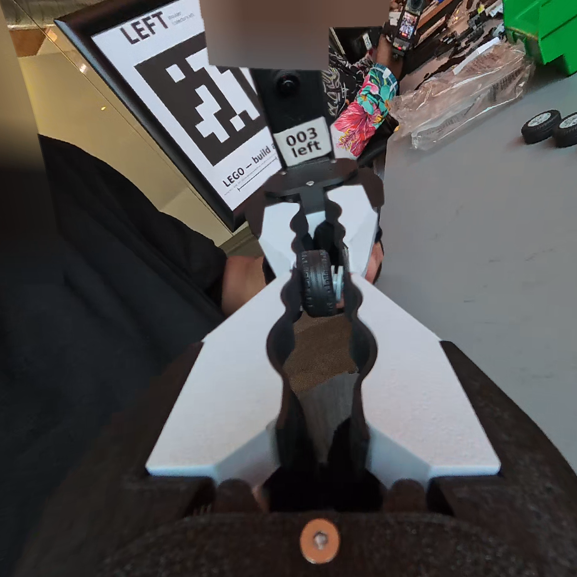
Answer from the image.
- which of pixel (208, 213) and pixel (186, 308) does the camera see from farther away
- pixel (208, 213)
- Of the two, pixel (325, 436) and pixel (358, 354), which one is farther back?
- pixel (325, 436)
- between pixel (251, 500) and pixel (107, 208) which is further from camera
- pixel (107, 208)
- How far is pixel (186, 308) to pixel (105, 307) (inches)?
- 3.1 inches
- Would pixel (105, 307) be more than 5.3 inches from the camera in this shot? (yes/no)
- yes
